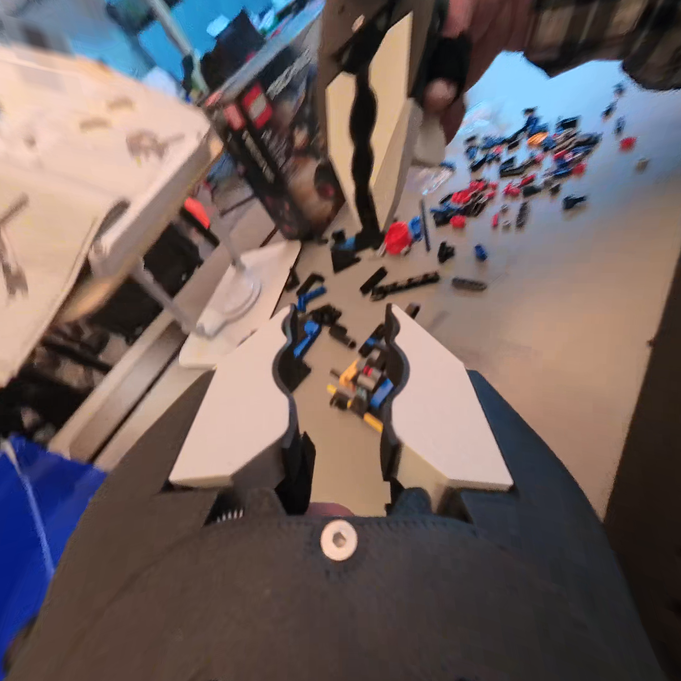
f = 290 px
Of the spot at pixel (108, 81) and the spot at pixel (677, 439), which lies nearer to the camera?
the spot at pixel (677, 439)
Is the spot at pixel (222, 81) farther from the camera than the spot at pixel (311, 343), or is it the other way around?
the spot at pixel (222, 81)
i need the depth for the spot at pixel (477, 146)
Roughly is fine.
37 cm
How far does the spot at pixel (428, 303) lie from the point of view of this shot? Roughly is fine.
28 cm
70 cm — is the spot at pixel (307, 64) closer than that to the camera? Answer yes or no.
yes
